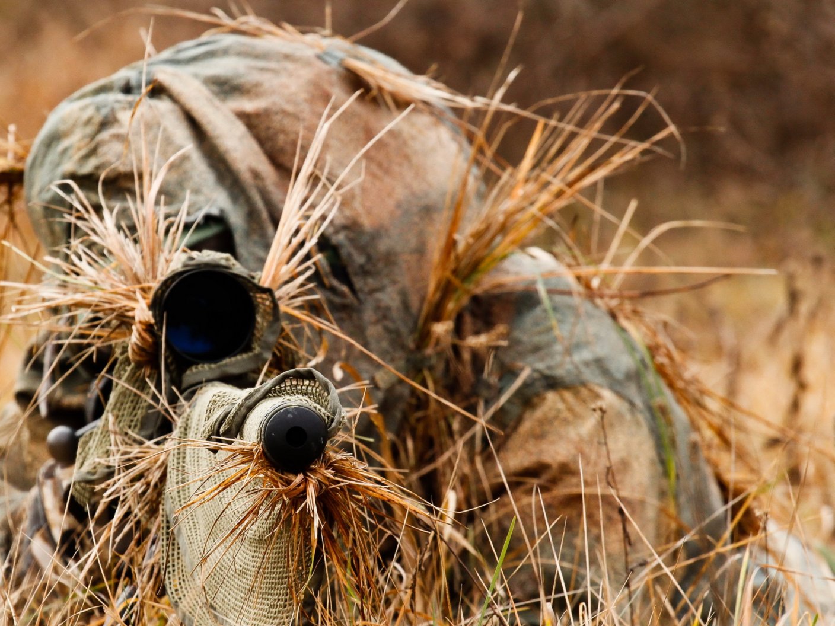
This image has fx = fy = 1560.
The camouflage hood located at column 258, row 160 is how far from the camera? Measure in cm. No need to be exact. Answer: Depth: 106 cm.
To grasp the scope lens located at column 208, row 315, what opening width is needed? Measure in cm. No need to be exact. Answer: About 6 cm, judging by the image.
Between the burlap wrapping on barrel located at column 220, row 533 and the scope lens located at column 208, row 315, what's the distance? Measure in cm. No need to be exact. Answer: I get 14 cm.
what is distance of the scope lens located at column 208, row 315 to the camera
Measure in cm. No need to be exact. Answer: I'd estimate 93 cm.
